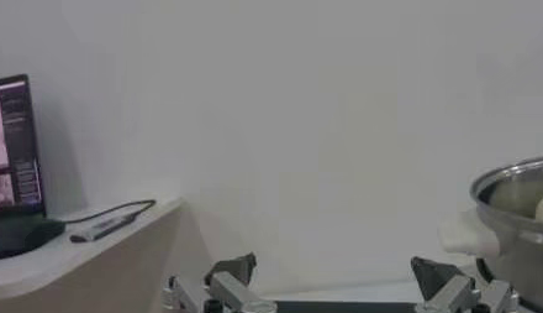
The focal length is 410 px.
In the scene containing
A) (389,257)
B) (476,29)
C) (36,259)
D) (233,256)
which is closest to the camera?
(36,259)

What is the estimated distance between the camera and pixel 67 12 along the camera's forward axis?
30.79 inches

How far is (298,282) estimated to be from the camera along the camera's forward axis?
0.731 meters

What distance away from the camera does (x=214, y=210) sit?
75.3 centimetres

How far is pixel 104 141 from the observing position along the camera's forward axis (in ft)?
2.589

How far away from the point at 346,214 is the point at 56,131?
56.3 cm

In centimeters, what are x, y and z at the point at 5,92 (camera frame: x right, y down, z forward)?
(-48.1, -11.6, 80.1)

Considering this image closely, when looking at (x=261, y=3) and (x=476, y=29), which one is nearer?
(x=476, y=29)

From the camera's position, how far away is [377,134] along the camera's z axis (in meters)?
0.668

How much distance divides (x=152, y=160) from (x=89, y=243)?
252mm

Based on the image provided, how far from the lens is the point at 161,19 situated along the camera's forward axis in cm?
73.8

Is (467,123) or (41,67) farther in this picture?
(41,67)

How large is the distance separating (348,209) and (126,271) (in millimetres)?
445

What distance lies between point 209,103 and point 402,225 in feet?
1.305

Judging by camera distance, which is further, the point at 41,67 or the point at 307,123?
the point at 41,67

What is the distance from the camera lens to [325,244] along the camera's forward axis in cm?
71.1

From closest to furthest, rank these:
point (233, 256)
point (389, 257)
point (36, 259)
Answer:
1. point (36, 259)
2. point (389, 257)
3. point (233, 256)

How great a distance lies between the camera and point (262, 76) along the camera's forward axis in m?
0.703

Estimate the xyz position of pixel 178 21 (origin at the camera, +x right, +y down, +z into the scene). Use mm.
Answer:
(-159, -232, 730)

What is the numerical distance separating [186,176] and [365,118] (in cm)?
33.6

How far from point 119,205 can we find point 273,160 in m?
0.283

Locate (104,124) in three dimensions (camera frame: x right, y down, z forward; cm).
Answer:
(-30.3, -5.8, 78.5)

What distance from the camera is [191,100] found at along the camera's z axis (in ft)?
2.423
